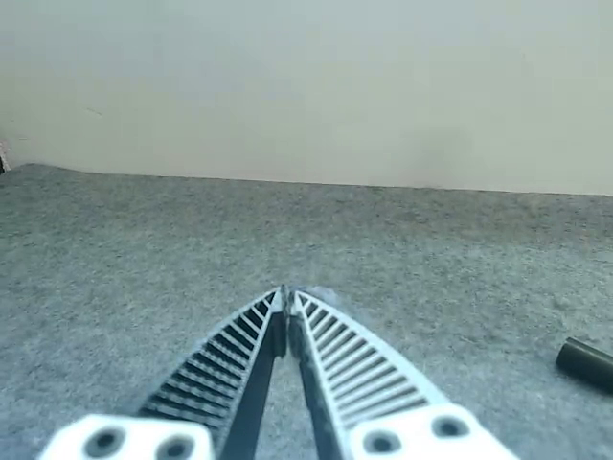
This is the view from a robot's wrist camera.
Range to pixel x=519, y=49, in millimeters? 382 millimeters.
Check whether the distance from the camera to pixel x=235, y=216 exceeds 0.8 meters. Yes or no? No.
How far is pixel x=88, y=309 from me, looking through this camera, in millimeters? 322 millimeters.
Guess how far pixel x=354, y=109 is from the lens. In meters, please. 0.435 meters.
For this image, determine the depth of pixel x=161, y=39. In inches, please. 17.1 inches.
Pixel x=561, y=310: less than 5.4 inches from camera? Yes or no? No.
